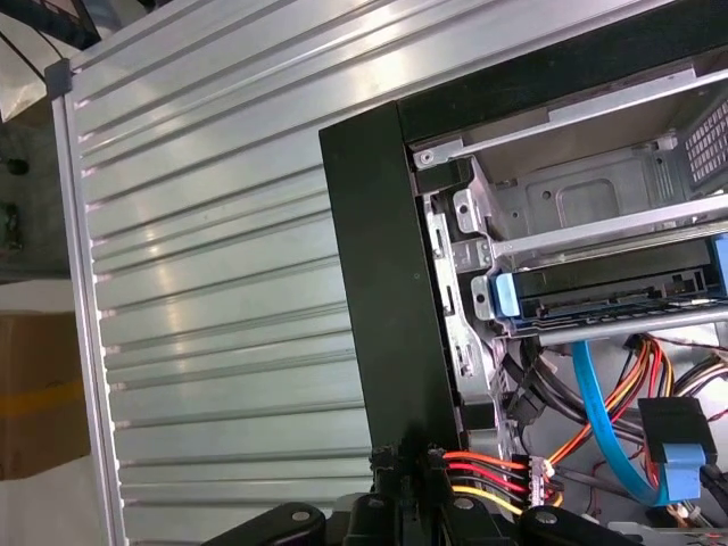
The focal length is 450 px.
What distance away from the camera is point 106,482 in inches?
17.71

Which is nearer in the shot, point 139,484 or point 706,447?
point 706,447

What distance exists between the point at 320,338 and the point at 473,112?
0.815ft

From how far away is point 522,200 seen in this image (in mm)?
316

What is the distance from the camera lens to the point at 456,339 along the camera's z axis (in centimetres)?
17.0

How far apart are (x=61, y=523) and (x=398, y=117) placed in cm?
178.1

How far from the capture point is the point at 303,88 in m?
0.38

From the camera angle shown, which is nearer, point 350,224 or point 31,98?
point 350,224

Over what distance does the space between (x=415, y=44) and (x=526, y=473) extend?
1.022 feet

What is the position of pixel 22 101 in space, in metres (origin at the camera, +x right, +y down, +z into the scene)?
(-0.465, -0.241, 0.605)

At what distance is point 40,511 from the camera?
1437 mm

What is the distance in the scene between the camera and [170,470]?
42.8 centimetres

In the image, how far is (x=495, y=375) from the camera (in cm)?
19.1

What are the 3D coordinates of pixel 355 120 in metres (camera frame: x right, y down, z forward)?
(-0.003, -0.063, 0.178)

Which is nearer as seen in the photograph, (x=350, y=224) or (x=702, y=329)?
(x=350, y=224)

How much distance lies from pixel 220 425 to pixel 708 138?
412mm

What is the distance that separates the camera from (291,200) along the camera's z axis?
1.247ft
